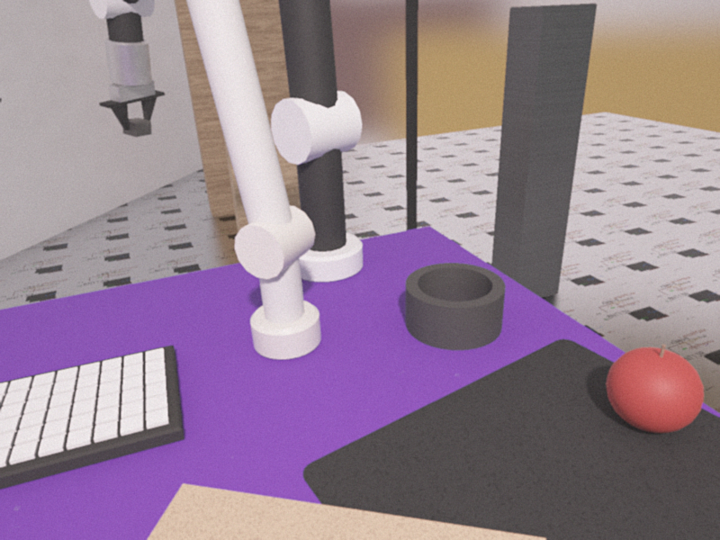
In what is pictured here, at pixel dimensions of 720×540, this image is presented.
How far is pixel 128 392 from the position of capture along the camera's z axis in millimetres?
457

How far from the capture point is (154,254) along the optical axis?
9.102 ft

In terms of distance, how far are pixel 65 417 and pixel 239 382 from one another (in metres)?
0.14

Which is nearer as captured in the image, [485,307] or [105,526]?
[105,526]

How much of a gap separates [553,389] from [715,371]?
5.253 feet

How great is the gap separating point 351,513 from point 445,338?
292 millimetres

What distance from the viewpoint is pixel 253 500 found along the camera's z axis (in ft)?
0.83

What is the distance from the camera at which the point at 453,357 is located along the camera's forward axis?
0.51 metres

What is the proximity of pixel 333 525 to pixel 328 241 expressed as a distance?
1.475 ft

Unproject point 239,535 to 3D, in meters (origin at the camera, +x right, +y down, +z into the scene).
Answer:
(-0.053, 0.118, 0.236)

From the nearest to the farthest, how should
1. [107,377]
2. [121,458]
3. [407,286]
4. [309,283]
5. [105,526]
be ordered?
[105,526] < [121,458] < [107,377] < [407,286] < [309,283]

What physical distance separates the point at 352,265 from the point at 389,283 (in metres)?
0.05

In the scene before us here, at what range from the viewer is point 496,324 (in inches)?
20.80

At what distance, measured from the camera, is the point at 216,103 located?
0.44 metres

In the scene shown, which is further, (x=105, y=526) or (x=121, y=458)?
(x=121, y=458)

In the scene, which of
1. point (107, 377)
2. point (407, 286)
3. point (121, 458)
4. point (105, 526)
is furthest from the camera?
point (407, 286)

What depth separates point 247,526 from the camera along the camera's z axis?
24.1 cm

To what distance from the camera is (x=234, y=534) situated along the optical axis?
0.24m

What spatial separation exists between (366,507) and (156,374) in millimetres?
231

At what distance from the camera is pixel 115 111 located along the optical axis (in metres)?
0.92

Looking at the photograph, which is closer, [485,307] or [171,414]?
[171,414]

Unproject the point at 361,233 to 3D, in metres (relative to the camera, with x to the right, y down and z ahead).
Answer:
(0.007, -0.199, 2.916)

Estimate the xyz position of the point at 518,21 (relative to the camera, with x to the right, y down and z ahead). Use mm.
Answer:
(535, -837, 1797)
